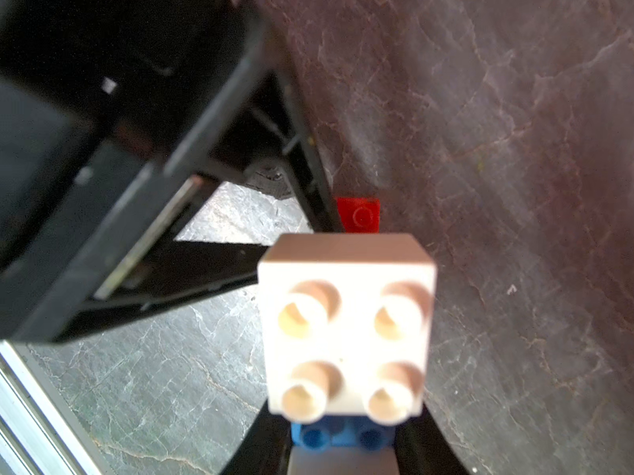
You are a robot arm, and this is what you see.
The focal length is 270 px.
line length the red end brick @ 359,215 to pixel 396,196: 3.1 cm.
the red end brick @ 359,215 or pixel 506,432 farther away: Pixel 506,432.
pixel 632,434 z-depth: 14.6 cm.
